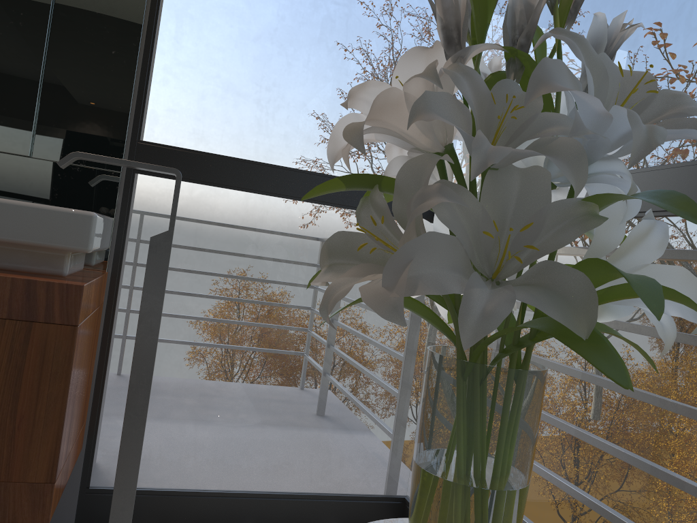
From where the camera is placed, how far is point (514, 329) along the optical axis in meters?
0.61

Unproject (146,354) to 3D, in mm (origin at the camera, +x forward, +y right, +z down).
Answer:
(1423, -476, 233)

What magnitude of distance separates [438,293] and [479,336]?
0.17ft

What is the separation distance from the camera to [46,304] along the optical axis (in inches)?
46.9

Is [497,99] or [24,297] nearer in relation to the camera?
[497,99]

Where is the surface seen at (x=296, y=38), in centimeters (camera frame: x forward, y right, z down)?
(431, -37, -155)

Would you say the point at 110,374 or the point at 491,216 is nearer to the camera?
the point at 491,216

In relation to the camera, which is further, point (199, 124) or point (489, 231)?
point (199, 124)

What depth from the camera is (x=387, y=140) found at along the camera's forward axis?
2.49ft

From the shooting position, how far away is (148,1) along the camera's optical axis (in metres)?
1.67

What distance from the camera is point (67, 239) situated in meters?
1.25

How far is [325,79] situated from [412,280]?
163 inches

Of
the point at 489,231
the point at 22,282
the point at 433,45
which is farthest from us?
the point at 22,282

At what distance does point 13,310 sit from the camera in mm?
1176

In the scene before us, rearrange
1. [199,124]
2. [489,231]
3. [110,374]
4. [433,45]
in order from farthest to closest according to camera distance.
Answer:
[110,374]
[199,124]
[433,45]
[489,231]

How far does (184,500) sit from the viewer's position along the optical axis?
1750mm

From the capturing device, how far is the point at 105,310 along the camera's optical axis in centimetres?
167

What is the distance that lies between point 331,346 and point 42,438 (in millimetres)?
6282

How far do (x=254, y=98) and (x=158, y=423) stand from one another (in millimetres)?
3799

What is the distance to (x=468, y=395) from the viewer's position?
65 centimetres

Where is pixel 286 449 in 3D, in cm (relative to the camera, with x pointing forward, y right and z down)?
(669, -68, 215)

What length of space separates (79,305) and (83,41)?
2.65ft

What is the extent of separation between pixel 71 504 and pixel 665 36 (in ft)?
30.1
